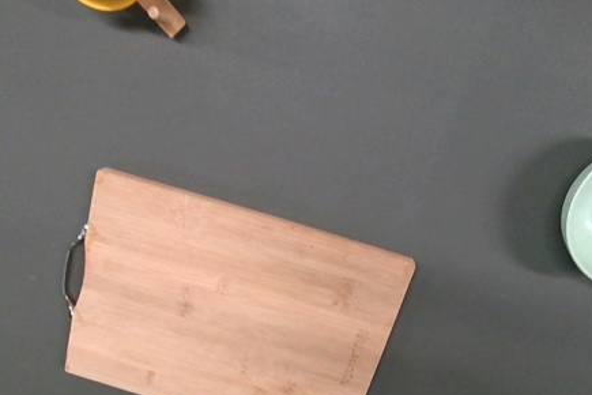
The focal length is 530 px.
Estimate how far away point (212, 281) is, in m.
0.55
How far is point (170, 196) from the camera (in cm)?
52.7
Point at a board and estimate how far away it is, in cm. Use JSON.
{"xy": [233, 309], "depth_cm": 55.7}
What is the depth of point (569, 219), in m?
0.47
